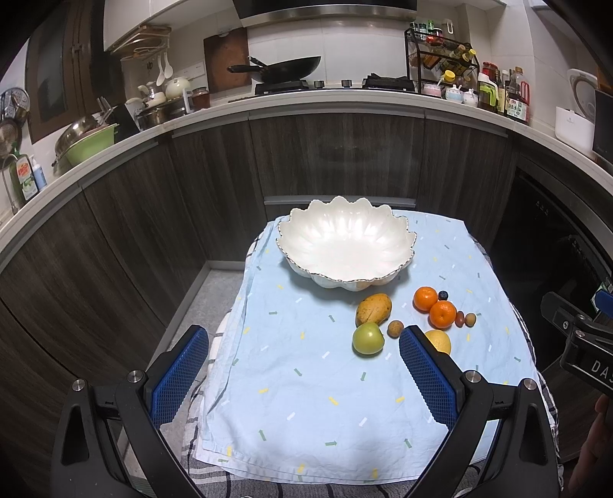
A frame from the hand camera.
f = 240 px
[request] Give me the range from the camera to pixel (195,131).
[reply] roughly 0.725 meters
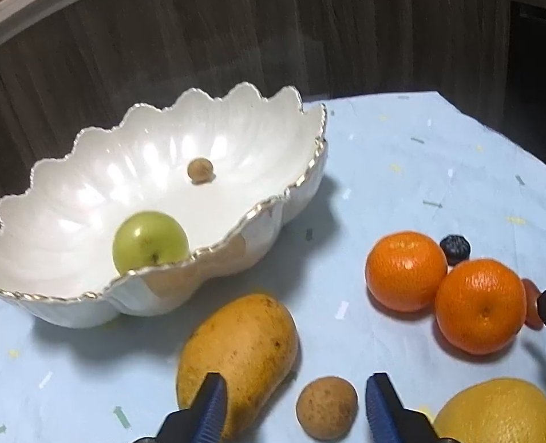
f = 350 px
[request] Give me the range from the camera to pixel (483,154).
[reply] roughly 0.290 meters
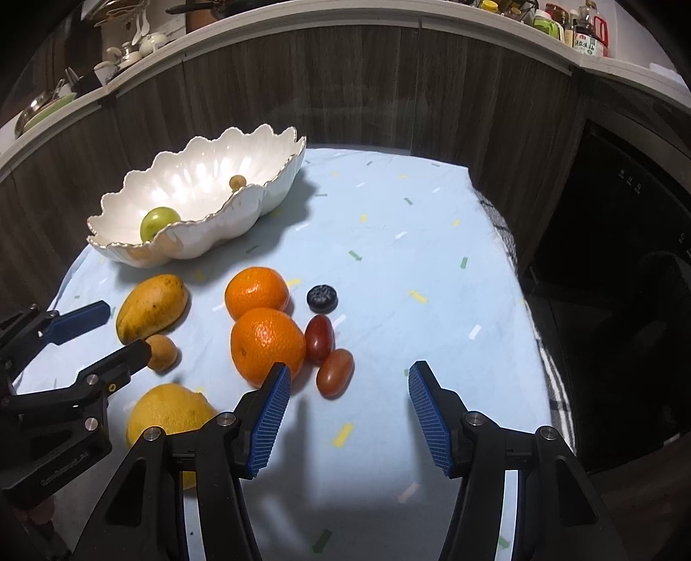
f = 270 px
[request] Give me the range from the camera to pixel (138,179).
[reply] roughly 0.273 meters
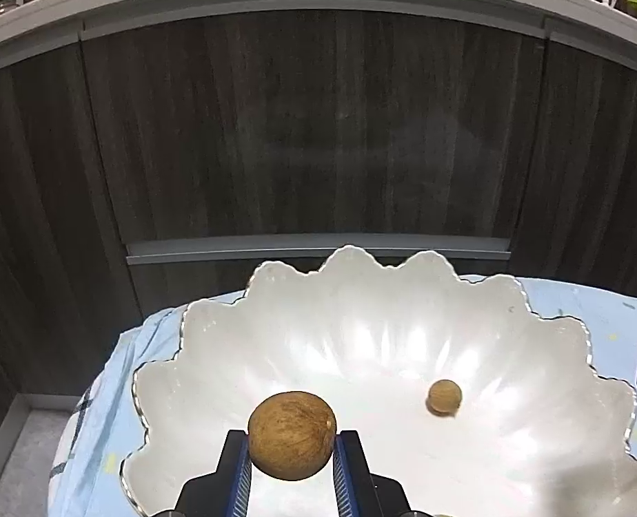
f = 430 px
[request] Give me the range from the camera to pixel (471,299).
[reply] roughly 0.299 meters
